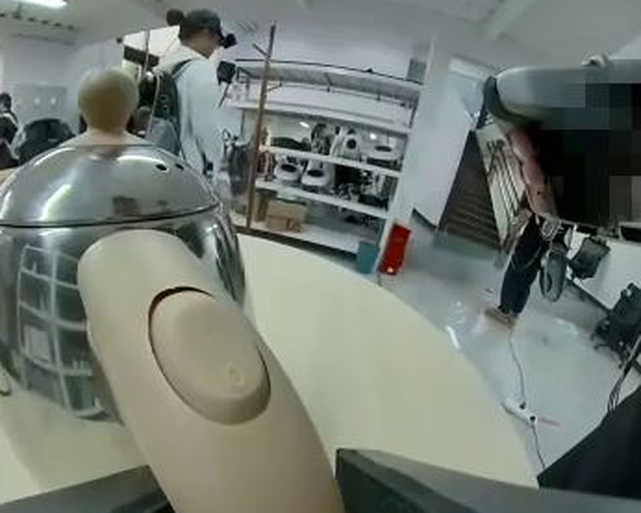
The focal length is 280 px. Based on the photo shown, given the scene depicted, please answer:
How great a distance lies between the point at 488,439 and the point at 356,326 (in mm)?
240

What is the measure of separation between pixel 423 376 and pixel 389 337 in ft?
0.287

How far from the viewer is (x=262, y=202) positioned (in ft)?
10.537

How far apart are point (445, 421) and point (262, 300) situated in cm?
31.5

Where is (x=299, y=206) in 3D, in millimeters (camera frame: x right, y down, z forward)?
(-227, -552, 3114)

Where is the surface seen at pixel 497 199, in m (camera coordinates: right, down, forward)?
(4.167, -1.487, 6.336)

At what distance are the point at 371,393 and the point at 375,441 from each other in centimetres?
6.7

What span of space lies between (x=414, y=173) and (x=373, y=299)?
10.326 ft

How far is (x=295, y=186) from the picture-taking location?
3248 millimetres

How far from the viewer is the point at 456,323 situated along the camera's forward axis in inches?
100.78

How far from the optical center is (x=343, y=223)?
3926mm

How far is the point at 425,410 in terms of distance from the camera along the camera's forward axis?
286 mm

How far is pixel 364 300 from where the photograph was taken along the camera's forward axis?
1.704 ft

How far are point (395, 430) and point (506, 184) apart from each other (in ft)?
24.853

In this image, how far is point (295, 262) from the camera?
2.064ft

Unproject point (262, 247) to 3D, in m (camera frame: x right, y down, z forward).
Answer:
(-0.140, -0.025, 0.676)

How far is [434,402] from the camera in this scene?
0.300 m

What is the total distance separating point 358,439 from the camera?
9.04 inches
